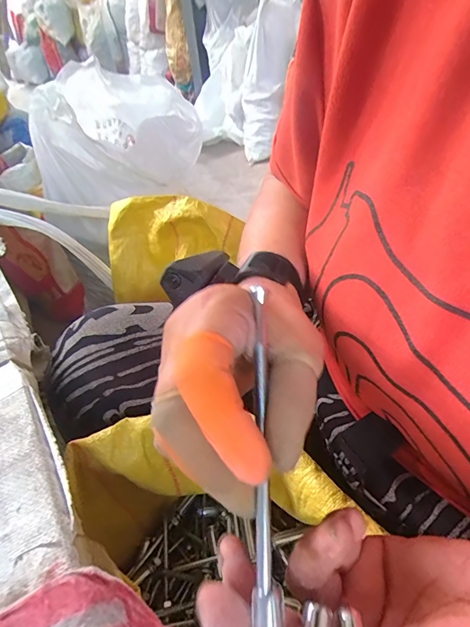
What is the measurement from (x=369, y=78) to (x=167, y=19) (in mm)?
2490

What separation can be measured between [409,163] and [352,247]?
0.054 meters

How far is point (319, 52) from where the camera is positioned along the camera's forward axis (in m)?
0.258

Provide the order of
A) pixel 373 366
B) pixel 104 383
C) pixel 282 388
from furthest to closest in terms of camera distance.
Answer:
1. pixel 104 383
2. pixel 373 366
3. pixel 282 388

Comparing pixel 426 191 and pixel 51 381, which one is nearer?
pixel 426 191

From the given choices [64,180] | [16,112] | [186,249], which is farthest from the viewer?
[16,112]

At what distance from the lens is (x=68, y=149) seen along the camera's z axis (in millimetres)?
810

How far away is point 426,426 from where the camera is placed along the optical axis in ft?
0.671

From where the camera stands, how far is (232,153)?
1.848 meters

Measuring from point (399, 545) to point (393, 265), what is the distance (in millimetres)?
140

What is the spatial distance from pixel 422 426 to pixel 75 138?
872mm

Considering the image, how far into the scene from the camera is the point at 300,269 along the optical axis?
0.934 feet

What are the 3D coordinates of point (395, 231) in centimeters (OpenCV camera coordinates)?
(8.7, -4.5, 20.4)

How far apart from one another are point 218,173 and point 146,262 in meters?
1.262

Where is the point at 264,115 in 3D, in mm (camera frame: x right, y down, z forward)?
(129, -877, 1666)

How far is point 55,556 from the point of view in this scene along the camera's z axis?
205 millimetres

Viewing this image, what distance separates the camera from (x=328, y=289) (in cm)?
24.7

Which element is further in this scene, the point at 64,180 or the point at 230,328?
the point at 64,180

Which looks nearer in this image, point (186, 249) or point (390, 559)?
point (390, 559)

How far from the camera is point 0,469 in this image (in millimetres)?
244

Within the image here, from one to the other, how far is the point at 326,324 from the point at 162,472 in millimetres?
215

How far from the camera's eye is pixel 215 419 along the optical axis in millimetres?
143

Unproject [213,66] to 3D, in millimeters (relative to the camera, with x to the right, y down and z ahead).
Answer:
(-109, -1271, 1930)
